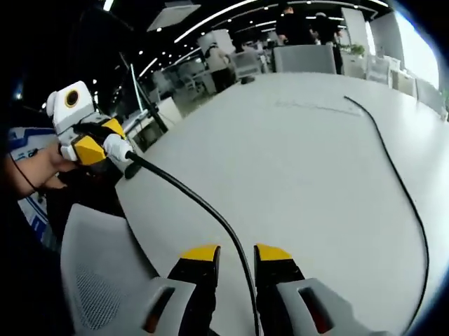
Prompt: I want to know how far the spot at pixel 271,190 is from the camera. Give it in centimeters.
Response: 24.2 cm

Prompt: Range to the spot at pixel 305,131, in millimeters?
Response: 316 mm

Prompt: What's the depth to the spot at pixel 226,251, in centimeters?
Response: 19.4 cm

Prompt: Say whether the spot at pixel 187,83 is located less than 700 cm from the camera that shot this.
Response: yep

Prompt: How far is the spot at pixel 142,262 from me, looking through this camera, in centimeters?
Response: 22.0 cm

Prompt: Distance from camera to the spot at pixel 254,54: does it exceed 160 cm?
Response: yep

